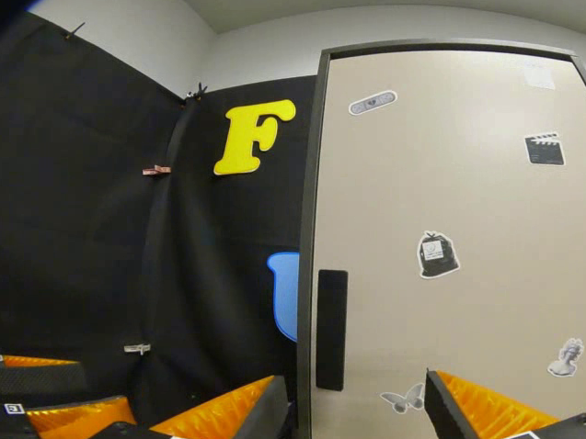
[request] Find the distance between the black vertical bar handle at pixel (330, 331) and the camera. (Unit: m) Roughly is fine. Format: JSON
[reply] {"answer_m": 0.26}
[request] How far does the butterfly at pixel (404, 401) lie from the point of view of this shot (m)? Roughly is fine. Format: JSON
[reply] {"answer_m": 0.23}
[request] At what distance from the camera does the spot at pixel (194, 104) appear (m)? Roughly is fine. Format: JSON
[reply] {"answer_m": 1.11}
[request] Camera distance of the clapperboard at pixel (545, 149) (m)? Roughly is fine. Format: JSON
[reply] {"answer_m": 0.21}
